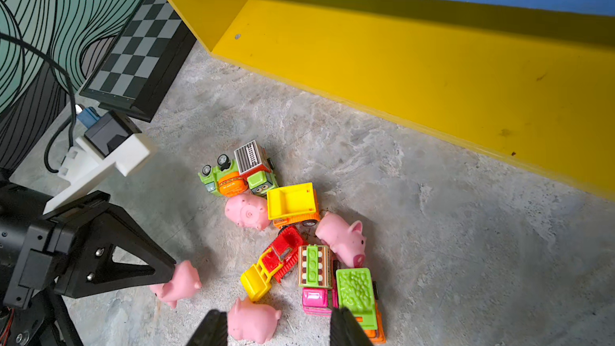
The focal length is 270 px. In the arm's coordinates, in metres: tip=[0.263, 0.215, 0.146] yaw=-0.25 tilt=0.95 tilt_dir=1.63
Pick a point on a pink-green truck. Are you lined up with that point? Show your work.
Pink-green truck: at (316, 276)
Where the gripper would land if it went straight down: (342, 310)
Gap right in the image ≈ -0.012 m
Gap up in the image ≈ 0.023 m
Image right, in the arm's axes = (cos(yaw), sin(yaw)) = (cos(-0.25), sin(-0.25)) = (0.969, -0.247)
Image up, in the arm's axes = (-sin(yaw), cos(yaw)) = (0.247, 0.969)
Move = gap right * image right + gap up * image up = -0.012 * (0.969, -0.247) + 0.023 * (0.247, 0.969) = (-0.006, 0.025) m
Goal = tip + move = (0.263, 0.215) + (-0.006, 0.025) = (0.257, 0.240) m
Length of the move = sqrt((-0.006)^2 + 0.025^2) = 0.026 m
Lined up (within 0.02 m)? 0.026 >= 0.02, so no
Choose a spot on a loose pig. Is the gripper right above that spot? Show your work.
Loose pig: at (251, 321)
Where the gripper would land if it went straight down: (342, 310)
Gap right in the image ≈ -0.068 m
Gap up in the image ≈ -0.008 m
Image right, in the arm's axes = (cos(yaw), sin(yaw)) = (cos(-0.25), sin(-0.25)) = (0.969, -0.247)
Image up, in the arm's axes = (-sin(yaw), cos(yaw)) = (0.247, 0.969)
Move = gap right * image right + gap up * image up = -0.068 * (0.969, -0.247) + (-0.008) * (0.247, 0.969) = (-0.068, 0.009) m
Goal = tip + move = (0.263, 0.215) + (-0.068, 0.009) = (0.195, 0.224) m
Length of the move = sqrt((-0.068)^2 + 0.009^2) = 0.069 m
Lined up (within 0.02 m)? 0.069 >= 0.02, so no
